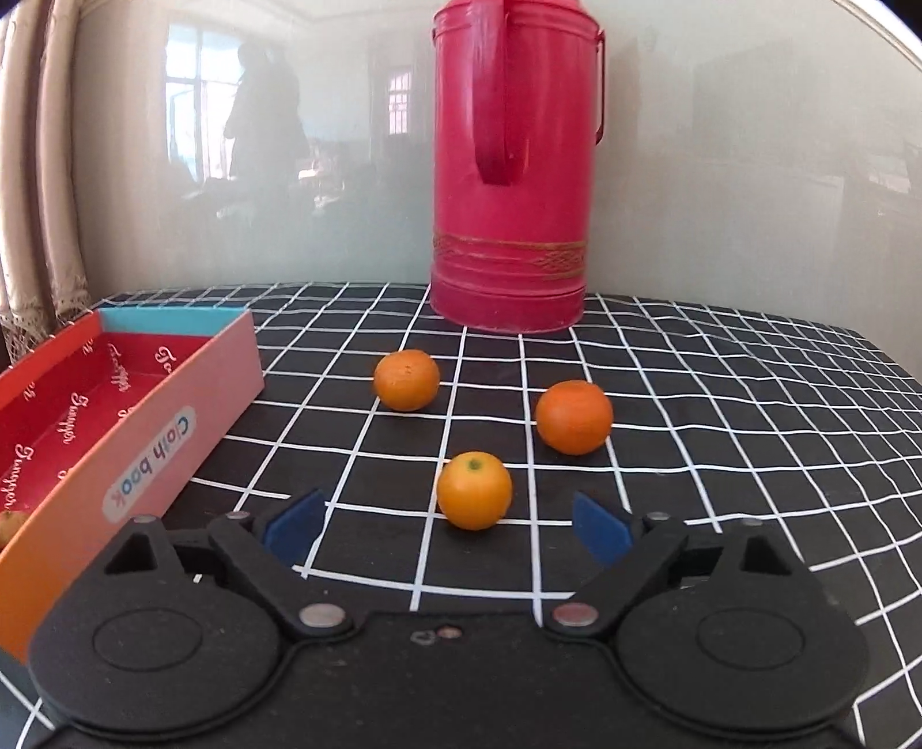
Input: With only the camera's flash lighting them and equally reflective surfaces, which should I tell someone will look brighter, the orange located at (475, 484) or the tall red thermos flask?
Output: the orange
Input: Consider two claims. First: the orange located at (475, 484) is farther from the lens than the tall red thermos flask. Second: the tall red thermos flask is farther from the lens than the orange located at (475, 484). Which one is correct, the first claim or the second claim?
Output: the second claim
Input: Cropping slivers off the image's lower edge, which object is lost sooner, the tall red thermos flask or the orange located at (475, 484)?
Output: the orange
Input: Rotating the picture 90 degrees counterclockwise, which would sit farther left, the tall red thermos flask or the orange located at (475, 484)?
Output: the tall red thermos flask
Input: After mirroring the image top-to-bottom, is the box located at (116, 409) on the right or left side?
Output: left
